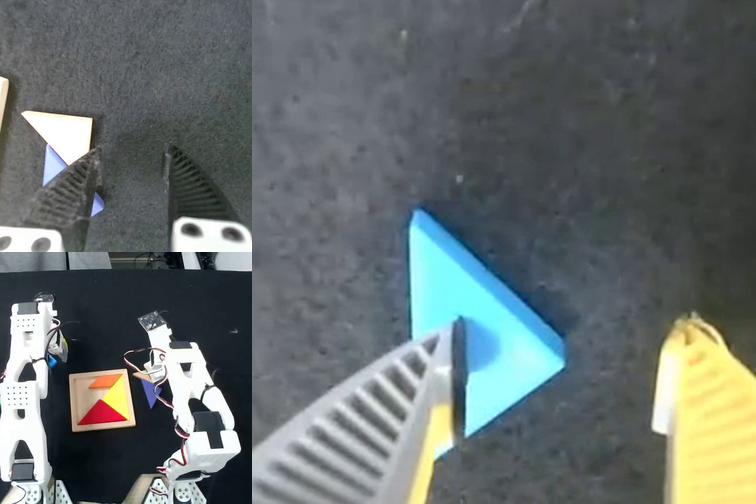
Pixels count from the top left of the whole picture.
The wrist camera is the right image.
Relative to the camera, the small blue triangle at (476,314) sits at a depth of 117 mm.
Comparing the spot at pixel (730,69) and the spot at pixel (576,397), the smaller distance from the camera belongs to the spot at pixel (730,69).
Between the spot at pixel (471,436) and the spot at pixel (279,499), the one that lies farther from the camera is the spot at pixel (471,436).
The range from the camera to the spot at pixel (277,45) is 100 mm.
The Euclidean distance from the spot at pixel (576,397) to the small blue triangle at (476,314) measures 24 mm.
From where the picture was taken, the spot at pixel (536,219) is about 113 mm away.
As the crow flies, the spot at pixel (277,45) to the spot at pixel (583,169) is 45 mm.
